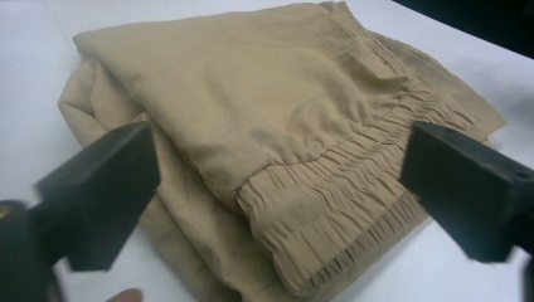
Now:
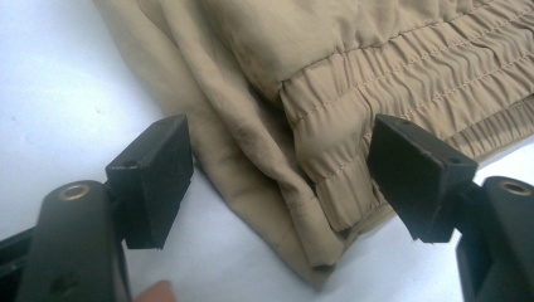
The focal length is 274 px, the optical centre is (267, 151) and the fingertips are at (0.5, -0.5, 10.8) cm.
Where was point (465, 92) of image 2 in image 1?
[390, 172]
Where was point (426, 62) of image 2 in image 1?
[353, 160]
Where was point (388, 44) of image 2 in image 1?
[322, 157]
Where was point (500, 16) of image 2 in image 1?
[394, 123]
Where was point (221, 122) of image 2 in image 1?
[189, 243]
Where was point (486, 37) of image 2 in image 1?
[390, 137]
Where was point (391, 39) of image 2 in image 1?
[322, 154]
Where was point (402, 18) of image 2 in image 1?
[326, 139]
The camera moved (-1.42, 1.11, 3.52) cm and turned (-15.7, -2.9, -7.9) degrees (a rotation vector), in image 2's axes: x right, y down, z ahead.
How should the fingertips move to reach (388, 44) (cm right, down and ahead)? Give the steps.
Same point in image 1: (322, 157)
Lens distortion: small
With the camera's turn undone = (322, 157) rotated by (15.7, 2.9, 7.9) degrees = (342, 89)
Parallax in x = 342 - 388 = -46 px
Pixels from centre = 342 - 267 = 75 px
Depth = (focal length * move right - pixels from centre * move ahead) / parallax = (274 * (-1.42) - 75 * 3.52) / (-46) = (-389.08 - 264) / (-46) = -653.08 / (-46) = 14.2 cm
Right of the camera = (x - centre x) * depth / focal length = (388 - 267) * 14.2 / 274 = 6.3 cm
Down from the camera = (y - centre y) * depth / focal length = (44 - 151) * 14.2 / 274 = -5.5 cm
From the fingertips = (right, down, depth) - fingertips = (6.3, -5.5, 14.2) - (0.5, -0.5, 10.8) = (5.8, -5.0, 3.4) cm
Is that point where the fingertips would close? no
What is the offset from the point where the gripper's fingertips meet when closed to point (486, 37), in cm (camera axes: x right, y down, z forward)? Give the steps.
Same point in image 1: (390, 137)
Lens distortion: small
With the camera's turn undone = (390, 137) rotated by (15.7, 2.9, 7.9) degrees = (419, 77)
Parallax in x = 419 - 486 = -67 px
Pixels from centre = 419 - 267 = 152 px
Depth = (focal length * move right - pixels from centre * move ahead) / parallax = (274 * (-1.42) - 152 * 3.52) / (-67) = (-389.08 - 535.04) / (-67) = -924.12 / (-67) = 13.8 cm
Right of the camera ≈ 11.2 cm
Down from the camera ≈ -5.8 cm
From the fingertips = (right, down, depth) - fingertips = (11.2, -5.8, 13.8) - (0.5, -0.5, 10.8) = (10.7, -5.3, 3.0) cm
Is that point where the fingertips would close? no
